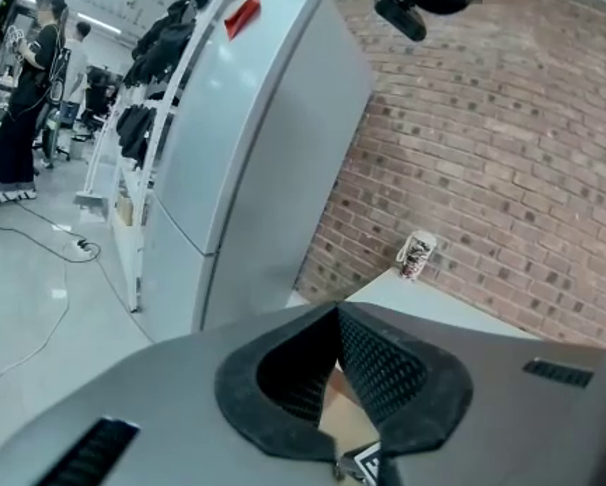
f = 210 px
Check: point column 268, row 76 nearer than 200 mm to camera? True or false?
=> false
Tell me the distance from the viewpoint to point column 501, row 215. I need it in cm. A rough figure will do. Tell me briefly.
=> The camera is separated from point column 501, row 215 by 57 cm.
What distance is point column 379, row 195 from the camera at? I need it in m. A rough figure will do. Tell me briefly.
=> The camera sees point column 379, row 195 at a depth of 0.85 m.
